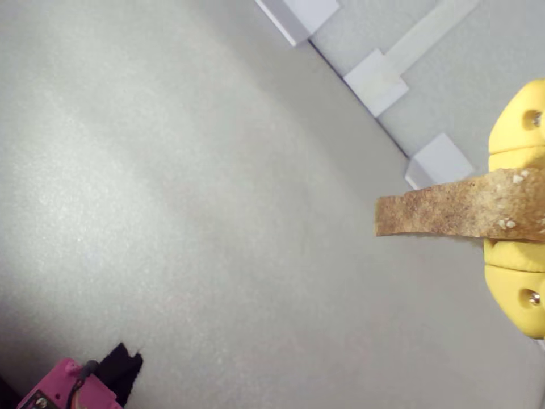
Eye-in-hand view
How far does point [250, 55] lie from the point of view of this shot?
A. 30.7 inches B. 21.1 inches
B
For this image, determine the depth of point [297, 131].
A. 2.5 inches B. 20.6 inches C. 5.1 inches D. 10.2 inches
B
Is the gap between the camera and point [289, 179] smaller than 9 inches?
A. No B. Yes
A
